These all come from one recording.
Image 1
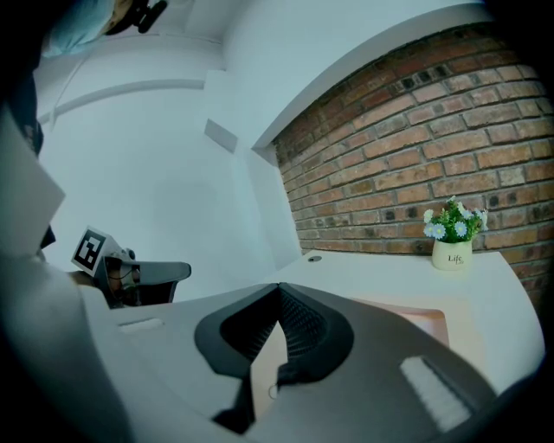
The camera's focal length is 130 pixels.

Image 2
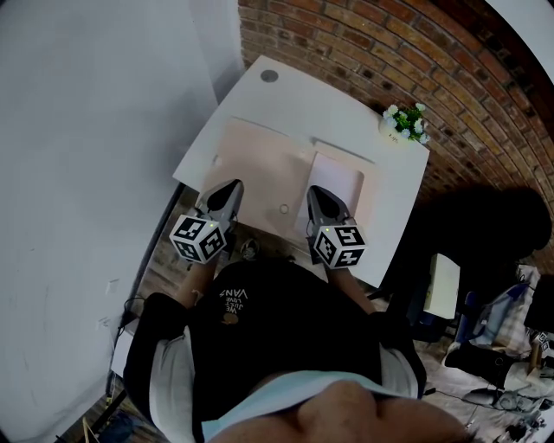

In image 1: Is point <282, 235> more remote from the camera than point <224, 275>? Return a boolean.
True
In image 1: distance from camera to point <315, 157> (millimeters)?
559 millimeters
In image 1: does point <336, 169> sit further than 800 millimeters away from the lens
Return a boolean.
False
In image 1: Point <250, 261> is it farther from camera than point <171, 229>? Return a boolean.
True
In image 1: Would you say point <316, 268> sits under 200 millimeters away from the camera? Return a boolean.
False
